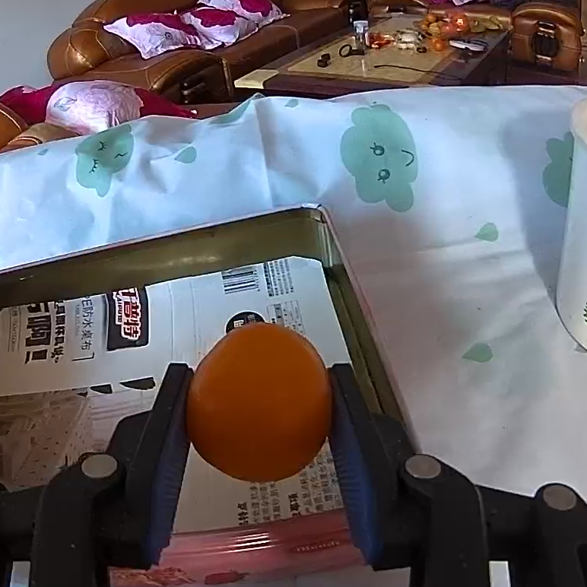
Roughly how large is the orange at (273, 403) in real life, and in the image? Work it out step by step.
Physical size ≈ 3.4 cm
Opposite edges: (187, 395), (330, 409)
Size in the image = √((330 - 187)² + (409 - 395)²) = 144 px
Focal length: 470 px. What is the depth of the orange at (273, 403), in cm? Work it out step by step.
Depth = focal length · physical size / size in the image = 470 · 3.4 / 144 = 11.1 cm
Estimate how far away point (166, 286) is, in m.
0.246
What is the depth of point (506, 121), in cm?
24.6
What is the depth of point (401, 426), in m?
0.094
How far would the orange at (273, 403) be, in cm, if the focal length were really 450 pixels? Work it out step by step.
Depth = focal length · physical size / size in the image = 450 · 3.4 / 144 = 10.6 cm
